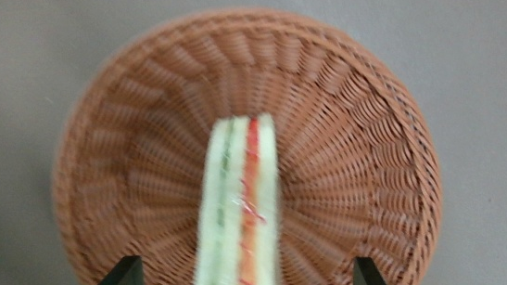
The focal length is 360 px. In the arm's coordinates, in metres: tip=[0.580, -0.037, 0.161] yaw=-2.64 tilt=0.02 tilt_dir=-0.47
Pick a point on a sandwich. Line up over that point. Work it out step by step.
Sandwich: at (238, 231)
Spot straight below the gripper: (259, 210)
Offset right in the picture ~ -0.013 m
Offset up in the picture ~ -0.010 m
Picture right, in the arm's axes = (cos(yaw), sin(yaw)) = (cos(-2.64), sin(-2.64)) = (-0.877, -0.481)
Picture up, in the arm's axes = (-sin(yaw), cos(yaw)) = (0.481, -0.877)
Move = offset right * picture right + offset up * picture up = -0.013 * (-0.877, -0.481) + (-0.010) * (0.481, -0.877) = (0.007, 0.015) m
Goal = tip + move = (0.580, -0.037) + (0.007, 0.015) = (0.587, -0.022) m
Length of the move = sqrt(0.007**2 + 0.015**2) = 0.017 m
Lined up before the move (within 0.02 m)? 0.017 < 0.02, so yes
